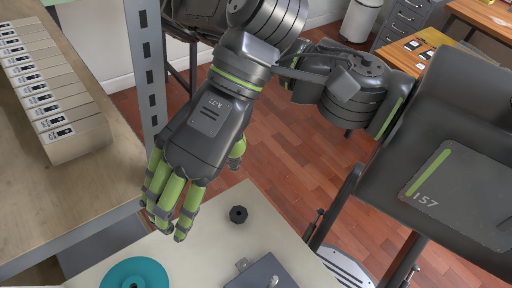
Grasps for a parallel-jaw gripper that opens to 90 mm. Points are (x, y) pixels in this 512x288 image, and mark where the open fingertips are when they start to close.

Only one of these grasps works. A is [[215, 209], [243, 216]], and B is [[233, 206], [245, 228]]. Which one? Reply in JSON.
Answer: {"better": "B", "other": "finger_hits_object"}

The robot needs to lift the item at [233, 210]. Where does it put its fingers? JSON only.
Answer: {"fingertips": [[223, 214], [251, 220]]}

